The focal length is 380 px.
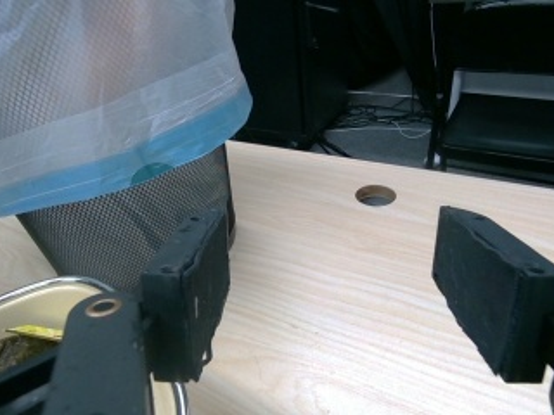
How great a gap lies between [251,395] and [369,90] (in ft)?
8.657

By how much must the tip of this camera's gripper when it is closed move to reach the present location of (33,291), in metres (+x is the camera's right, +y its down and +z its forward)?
(-0.138, 0.034, 0.084)

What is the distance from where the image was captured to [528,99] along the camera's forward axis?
50.34 inches

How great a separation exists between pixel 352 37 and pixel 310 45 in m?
0.723

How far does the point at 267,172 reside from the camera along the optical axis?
0.544m

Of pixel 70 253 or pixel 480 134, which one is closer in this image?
pixel 70 253

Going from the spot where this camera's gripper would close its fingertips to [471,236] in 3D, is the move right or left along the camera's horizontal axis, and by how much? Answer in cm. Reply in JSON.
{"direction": "right", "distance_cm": 2.7}

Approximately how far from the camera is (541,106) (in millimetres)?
1220

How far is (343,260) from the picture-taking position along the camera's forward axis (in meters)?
0.372

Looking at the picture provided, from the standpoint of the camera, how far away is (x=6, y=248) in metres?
0.452

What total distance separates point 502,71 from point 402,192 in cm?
67.4

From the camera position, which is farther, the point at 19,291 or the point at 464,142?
the point at 464,142

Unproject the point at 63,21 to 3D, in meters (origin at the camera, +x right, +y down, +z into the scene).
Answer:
(-0.115, -0.101, 0.209)

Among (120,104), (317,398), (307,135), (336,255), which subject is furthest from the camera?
(307,135)

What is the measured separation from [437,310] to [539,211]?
0.659 ft

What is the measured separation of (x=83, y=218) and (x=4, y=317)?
0.117 metres

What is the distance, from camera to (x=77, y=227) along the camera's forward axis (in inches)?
11.98

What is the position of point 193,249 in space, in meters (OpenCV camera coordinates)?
(-0.017, 0.009, 0.080)

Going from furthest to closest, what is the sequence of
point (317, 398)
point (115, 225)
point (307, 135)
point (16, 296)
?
1. point (307, 135)
2. point (115, 225)
3. point (317, 398)
4. point (16, 296)

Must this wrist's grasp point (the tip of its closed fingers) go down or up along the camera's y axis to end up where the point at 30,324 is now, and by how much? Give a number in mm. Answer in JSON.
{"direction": "down", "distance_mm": 51}

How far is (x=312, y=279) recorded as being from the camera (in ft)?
1.169

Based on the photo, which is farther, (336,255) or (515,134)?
(515,134)

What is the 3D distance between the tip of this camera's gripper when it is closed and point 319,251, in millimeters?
281

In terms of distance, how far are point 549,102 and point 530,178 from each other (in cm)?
37.9

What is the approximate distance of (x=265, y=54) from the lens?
6.110ft

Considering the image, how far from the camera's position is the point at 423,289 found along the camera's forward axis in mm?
329

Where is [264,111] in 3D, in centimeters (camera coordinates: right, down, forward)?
(-6.6, -52.1, 204.6)
